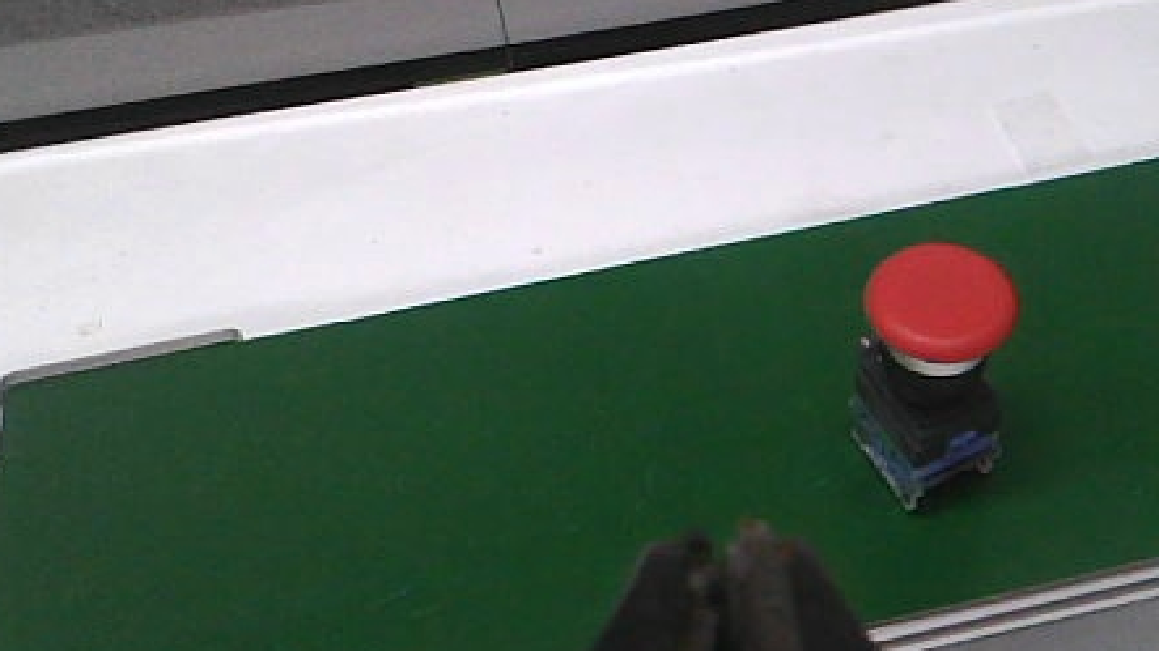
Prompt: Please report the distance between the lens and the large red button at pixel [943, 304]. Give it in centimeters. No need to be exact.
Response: Its depth is about 32 cm.

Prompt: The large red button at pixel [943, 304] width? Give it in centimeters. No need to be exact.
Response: 4 cm, roughly.

